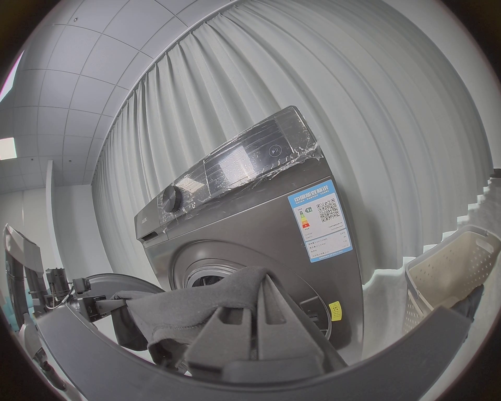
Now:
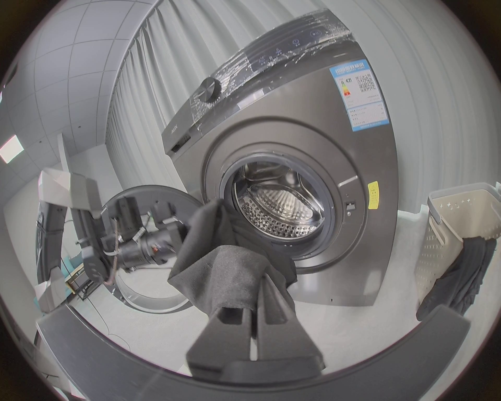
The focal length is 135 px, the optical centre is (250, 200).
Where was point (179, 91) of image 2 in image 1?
[164, 160]
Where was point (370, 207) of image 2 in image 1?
[333, 319]
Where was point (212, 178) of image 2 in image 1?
[179, 276]
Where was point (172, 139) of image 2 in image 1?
[142, 230]
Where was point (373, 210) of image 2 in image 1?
[336, 321]
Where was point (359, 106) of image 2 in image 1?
[319, 238]
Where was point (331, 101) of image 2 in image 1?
[288, 233]
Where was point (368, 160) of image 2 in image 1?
[328, 285]
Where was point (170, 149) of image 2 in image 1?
[141, 237]
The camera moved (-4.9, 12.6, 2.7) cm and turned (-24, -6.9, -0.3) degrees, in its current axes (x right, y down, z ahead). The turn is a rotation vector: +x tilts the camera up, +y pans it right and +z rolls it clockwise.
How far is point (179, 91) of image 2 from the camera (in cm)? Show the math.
Same point in image 1: (164, 160)
Lens distortion: too large to triangulate
Depth by eye ≈ 82.0 cm
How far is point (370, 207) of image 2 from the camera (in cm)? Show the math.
Same point in image 1: (333, 319)
Lens distortion: too large to triangulate
Depth by eye ≈ 20.7 cm
